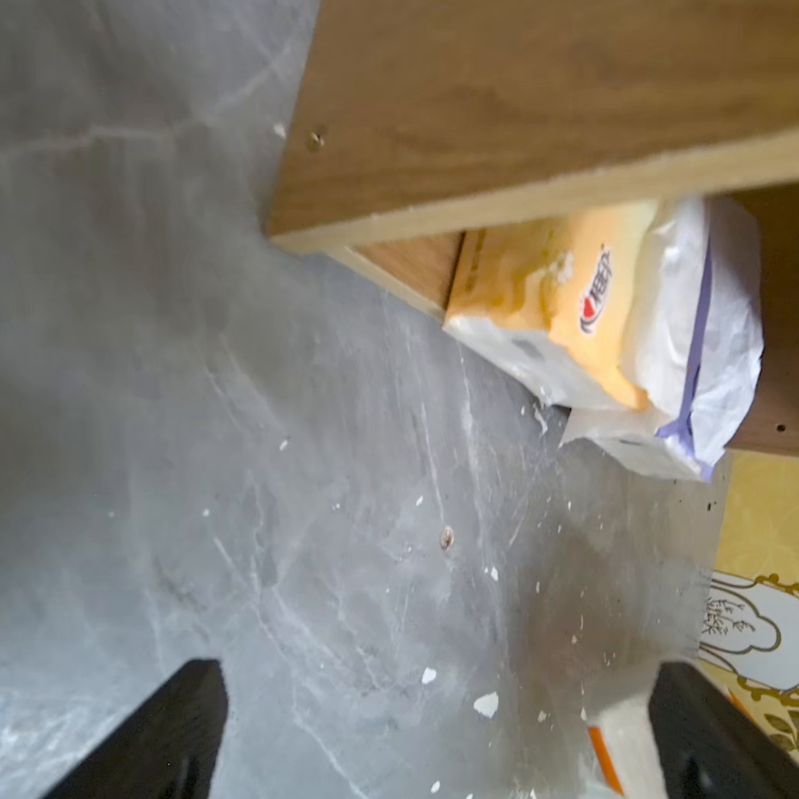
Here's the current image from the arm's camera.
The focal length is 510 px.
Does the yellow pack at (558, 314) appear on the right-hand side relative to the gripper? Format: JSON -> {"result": true}
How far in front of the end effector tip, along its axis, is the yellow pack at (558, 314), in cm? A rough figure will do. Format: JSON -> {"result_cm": 9}
